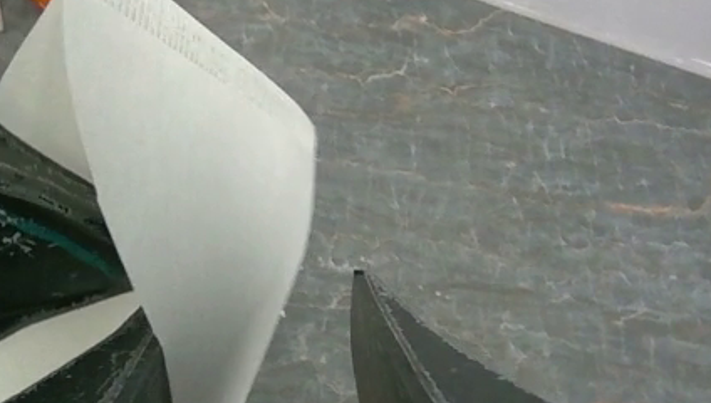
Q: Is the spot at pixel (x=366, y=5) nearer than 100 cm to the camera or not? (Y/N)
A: Y
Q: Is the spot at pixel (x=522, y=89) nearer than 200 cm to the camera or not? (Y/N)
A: Y
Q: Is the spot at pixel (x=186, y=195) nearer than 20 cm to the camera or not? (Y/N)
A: Y
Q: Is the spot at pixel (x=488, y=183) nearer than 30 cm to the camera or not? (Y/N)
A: N
